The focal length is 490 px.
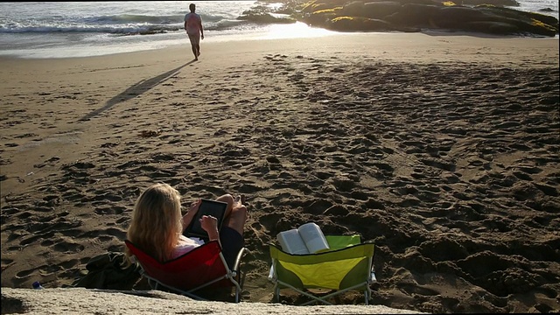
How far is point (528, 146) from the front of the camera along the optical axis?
18.3 feet

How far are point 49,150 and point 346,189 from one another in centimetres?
262

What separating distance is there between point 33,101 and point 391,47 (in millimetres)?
11566

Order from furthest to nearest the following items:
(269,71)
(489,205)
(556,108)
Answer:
(269,71) > (556,108) > (489,205)

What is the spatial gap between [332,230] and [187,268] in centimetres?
139

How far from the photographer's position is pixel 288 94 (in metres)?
8.22

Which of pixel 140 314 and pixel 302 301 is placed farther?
pixel 302 301

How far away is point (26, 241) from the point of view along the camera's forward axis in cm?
347

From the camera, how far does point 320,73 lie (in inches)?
382

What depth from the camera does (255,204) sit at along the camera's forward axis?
4473 millimetres

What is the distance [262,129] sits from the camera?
6.46 meters

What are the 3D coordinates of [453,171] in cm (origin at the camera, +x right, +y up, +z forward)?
(178, -15, 504)

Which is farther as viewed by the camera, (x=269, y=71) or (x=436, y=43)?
(x=436, y=43)

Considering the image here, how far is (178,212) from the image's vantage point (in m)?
2.97

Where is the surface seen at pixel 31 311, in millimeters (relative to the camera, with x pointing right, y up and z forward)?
(-1139, -709, 2260)

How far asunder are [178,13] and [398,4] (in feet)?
34.2

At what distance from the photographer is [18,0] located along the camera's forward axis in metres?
2.08

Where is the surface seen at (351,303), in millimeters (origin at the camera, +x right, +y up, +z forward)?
(457, -934, 3154)

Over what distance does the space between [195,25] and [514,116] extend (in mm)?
7798

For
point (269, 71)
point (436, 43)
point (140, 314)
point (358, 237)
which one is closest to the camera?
point (140, 314)

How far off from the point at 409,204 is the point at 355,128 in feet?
7.07

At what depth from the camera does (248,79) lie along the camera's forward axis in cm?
950

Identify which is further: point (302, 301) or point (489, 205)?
point (489, 205)
